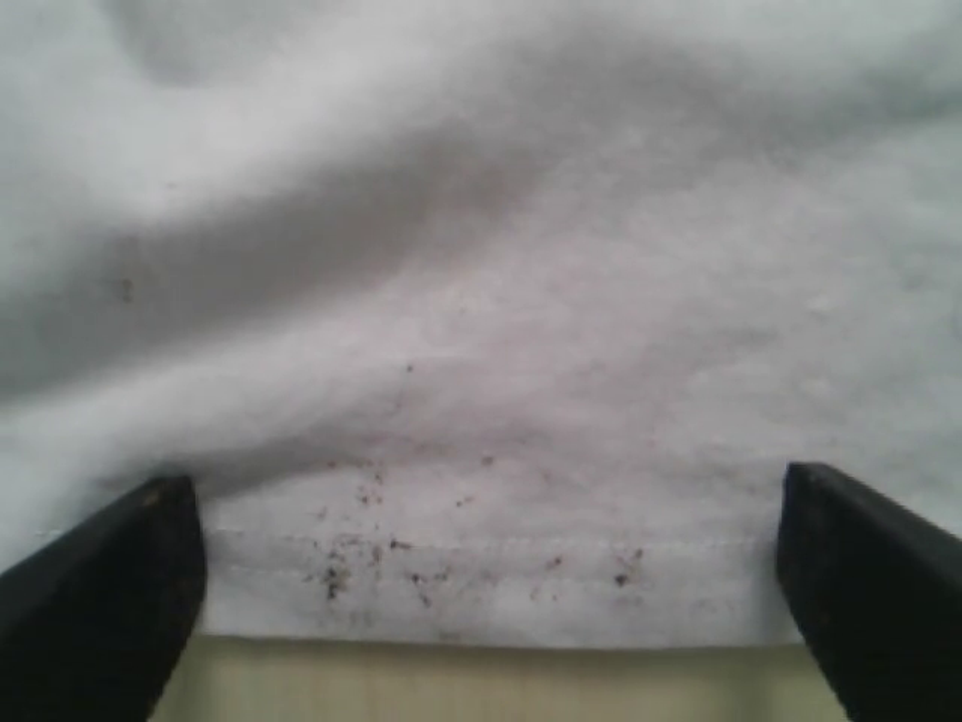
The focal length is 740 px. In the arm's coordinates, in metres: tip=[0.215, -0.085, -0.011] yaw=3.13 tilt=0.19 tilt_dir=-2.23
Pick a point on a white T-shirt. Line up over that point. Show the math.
White T-shirt: pixel (526, 301)
Spot straight below the gripper: (488, 525)
Error right in the image ≈ 0.006 m
Error up in the image ≈ 0.036 m
Image right, in the arm's axes = (cos(yaw), sin(yaw)) = (cos(3.13), sin(3.13)) = (-1.000, 0.012)
Image up, in the arm's axes = (-sin(yaw), cos(yaw)) = (-0.012, -1.000)
Move = error right × image right + error up × image up = 0.006 × (-1.000, 0.012) + 0.036 × (-0.012, -1.000) = (-0.006, -0.036) m
New position = tip + move = (0.215, -0.085) + (-0.006, -0.036) = (0.209, -0.121) m
Length of the move = √((-0.006)² + (-0.036)²) = 0.036 m
Lined up before moving (within 0.02 m)? 0.036 ≥ 0.02, so no
